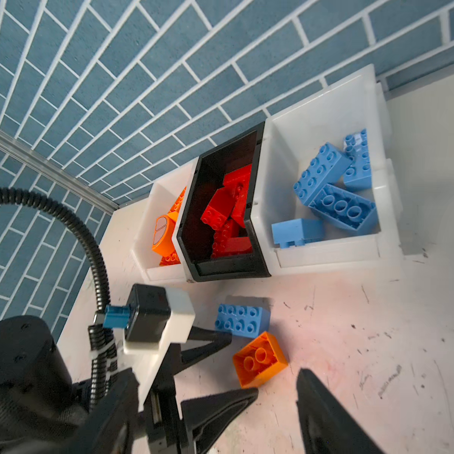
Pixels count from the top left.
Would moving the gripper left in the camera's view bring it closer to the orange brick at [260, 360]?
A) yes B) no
B
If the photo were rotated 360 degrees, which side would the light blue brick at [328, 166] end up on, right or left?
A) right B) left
A
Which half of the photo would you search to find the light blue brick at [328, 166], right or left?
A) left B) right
B
